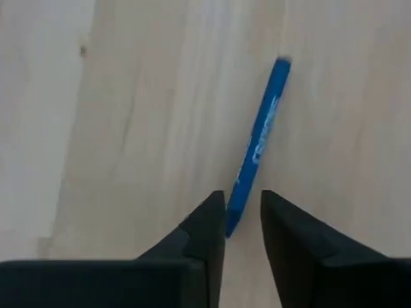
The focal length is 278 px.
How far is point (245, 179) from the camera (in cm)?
12.4
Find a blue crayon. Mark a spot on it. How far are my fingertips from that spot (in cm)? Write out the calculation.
Where the fingertips would meet: at (244, 205), depth ≈ 11.0 cm
Blue crayon: at (257, 143), depth ≈ 12.5 cm
Forward = object depth - fingertip depth = 12.5 - 11.0 = 1.5 cm
Right of the fingertips ≈ 0.7 cm
Down from the fingertips ≈ -2.5 cm
Straight-line distance = √(forward² + right² + down²) = √(1.5² + 0.7² + (-2.5)²) = 3.0 cm
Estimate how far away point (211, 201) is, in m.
0.09
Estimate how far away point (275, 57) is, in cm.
13.3
